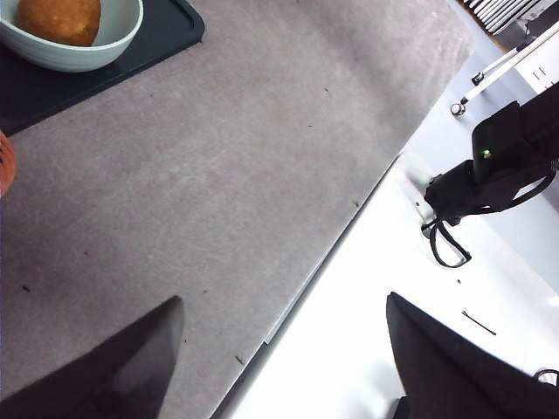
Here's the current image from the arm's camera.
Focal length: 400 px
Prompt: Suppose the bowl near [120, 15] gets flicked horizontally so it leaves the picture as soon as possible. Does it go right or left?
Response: left

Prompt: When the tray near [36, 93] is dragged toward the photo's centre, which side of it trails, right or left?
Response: left

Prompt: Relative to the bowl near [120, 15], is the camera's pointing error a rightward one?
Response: yes

